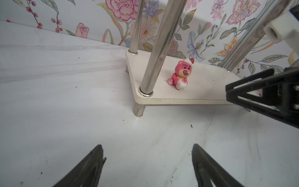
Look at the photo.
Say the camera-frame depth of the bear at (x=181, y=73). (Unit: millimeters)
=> Approximately 227 mm.
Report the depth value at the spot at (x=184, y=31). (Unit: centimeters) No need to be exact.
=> Approximately 59 cm.
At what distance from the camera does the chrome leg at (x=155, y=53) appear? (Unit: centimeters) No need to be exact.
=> Approximately 15 cm.
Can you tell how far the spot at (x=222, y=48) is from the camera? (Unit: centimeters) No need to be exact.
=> Approximately 72 cm.
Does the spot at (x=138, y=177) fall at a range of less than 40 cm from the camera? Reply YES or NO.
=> YES.
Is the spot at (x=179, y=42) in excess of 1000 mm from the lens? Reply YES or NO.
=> NO.
